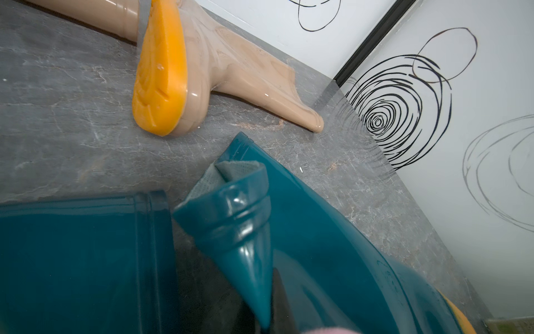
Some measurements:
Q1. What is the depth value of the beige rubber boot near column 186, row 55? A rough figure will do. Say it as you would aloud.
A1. twelve centimetres

